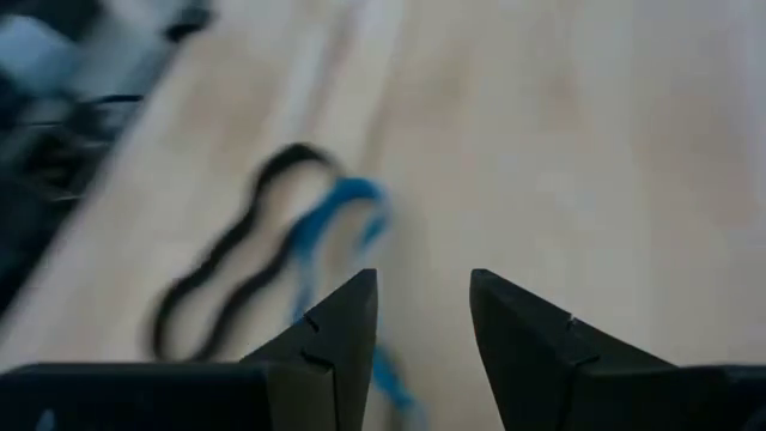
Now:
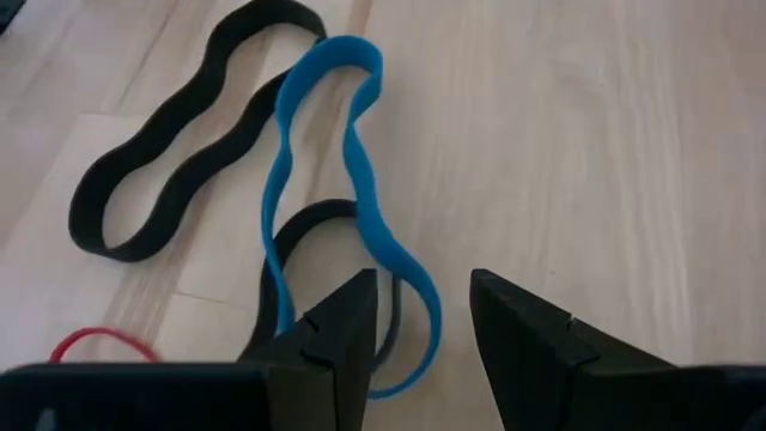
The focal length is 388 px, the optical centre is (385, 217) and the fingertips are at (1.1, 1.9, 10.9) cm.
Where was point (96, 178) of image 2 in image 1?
[160, 301]
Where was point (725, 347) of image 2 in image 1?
out of view
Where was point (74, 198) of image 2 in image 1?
[143, 317]
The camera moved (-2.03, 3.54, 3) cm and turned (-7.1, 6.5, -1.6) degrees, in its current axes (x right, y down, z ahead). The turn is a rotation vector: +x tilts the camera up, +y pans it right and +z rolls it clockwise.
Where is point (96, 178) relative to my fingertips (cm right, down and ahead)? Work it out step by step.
Match in image 1: (160, 301)
Lens distortion: small
With the camera's turn undone = (160, 301) rotated by (7.1, -6.5, 1.6) degrees = (100, 249)
Shift in y = 249 − 178 = 71 px
Pixels from centre = 249 − 217 = 32 px
Depth = (focal length × move down − pixels from centre × move ahead) ÷ shift = (388 × 3.54 − 32 × 3) ÷ 71 = (1373.52 − 96) ÷ 71 = 1277.52 ÷ 71 = 18.0 cm
Right of the camera ≈ -13.6 cm
Down from the camera ≈ -1.8 cm
Offset = (right, down, depth) − fingertips = (-13.6, -1.8, 18.0) − (1.1, 1.9, 10.9) = (-14.7, -3.7, 7.1) cm
Between the fingers? no
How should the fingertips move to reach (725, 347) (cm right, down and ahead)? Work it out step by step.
Match in image 1: out of view, so can't triangulate
Depth by eye ≈ 12.0 cm
Right of the camera ≈ 10.7 cm
Down from the camera ≈ 4.1 cm
Offset = (right, down, depth) − fingertips = (10.7, 4.1, 12.0) − (1.1, 1.9, 10.9) = (9.6, 2.2, 1.1) cm
Between the fingers? no
